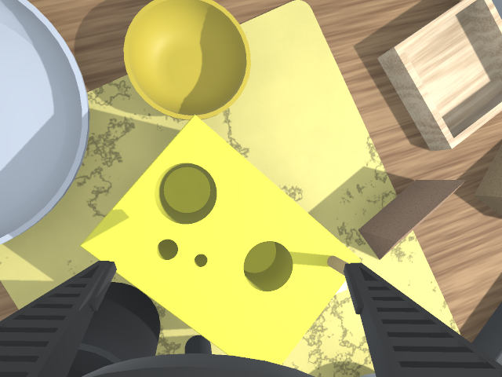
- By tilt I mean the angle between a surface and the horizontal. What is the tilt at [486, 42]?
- About 90°.
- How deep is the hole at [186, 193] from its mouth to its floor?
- About 0.059 meters.
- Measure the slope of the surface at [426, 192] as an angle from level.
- About 90°.
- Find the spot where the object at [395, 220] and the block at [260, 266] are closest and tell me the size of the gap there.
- About 0.039 meters.
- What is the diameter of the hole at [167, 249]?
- About 0.011 meters.
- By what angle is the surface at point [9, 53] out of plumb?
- About 90°.
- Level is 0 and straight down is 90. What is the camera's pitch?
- About 79°.
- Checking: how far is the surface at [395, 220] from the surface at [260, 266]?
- About 0.110 meters.
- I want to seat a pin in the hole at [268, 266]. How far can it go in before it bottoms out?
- About 0.037 meters.
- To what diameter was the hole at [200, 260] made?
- About 0.007 meters.
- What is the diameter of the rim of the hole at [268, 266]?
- About 0.029 meters.
